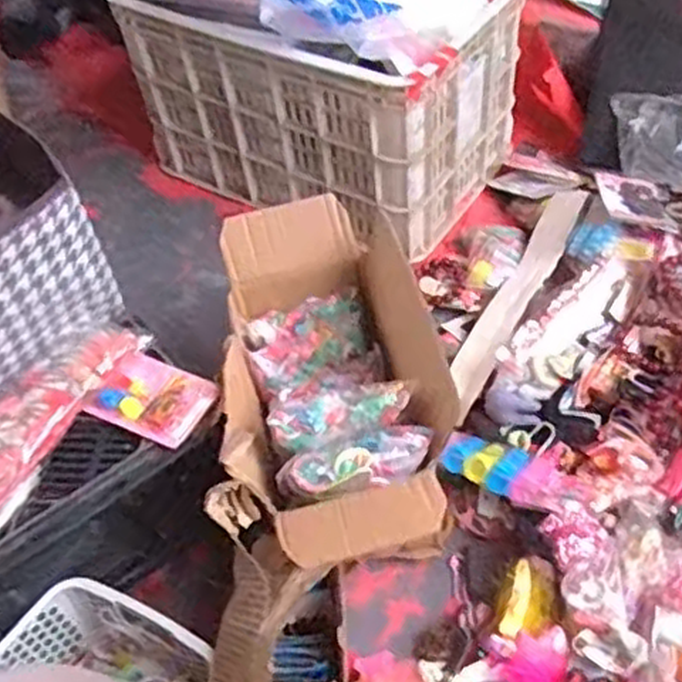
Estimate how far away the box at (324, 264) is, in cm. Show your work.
Opposite edges: (296, 201), (363, 559)
Real size ~ 36.3 cm
Size in pixels = sqrt((363 - 296)**2 + (559 - 201)**2) = 364 px
Focal length ~ 830 px
Distance = focal length * real size / size in pixels = 830 * 36.3 / 364 = 82.8 cm
